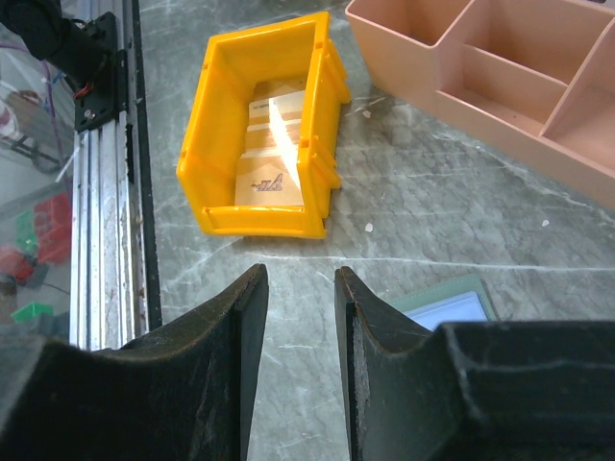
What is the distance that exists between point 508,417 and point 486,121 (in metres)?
0.285

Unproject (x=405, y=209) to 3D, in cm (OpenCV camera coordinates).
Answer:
(7.6, -1.5, 31.4)

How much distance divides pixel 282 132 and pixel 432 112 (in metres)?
0.138

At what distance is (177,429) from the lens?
6.3 centimetres

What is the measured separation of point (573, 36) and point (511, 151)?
0.082 m

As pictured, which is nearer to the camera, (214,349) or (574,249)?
(214,349)

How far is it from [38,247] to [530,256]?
0.596 m

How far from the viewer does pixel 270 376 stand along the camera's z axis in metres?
0.315

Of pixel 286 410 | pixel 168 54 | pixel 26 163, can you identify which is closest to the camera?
pixel 286 410

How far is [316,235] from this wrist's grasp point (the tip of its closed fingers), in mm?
158

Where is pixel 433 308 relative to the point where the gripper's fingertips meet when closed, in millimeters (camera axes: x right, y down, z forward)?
(92, 43, 131)

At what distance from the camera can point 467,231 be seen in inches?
11.47

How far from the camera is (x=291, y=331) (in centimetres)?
31.9

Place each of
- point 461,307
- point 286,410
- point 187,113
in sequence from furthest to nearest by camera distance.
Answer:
point 187,113 → point 286,410 → point 461,307

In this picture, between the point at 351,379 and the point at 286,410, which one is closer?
the point at 351,379

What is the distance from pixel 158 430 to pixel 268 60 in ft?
1.157

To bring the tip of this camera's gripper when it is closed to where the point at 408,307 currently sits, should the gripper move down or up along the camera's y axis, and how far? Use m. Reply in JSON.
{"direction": "down", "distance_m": 0.045}

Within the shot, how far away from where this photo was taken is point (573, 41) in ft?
0.787

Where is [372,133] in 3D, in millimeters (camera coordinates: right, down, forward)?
(53, -86, 347)

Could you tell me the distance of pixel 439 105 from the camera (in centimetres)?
30.4

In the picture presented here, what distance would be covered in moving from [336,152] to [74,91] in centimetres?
42.4

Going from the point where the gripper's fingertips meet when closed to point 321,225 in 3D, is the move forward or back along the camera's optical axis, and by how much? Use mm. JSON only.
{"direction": "forward", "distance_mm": 153}

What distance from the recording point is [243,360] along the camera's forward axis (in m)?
0.110

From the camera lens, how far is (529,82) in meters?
0.253

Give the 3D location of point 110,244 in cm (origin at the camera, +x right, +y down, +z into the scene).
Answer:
(-23.3, 1.9, 42.9)

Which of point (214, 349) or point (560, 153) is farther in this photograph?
point (560, 153)

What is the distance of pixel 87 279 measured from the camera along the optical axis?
0.426 metres
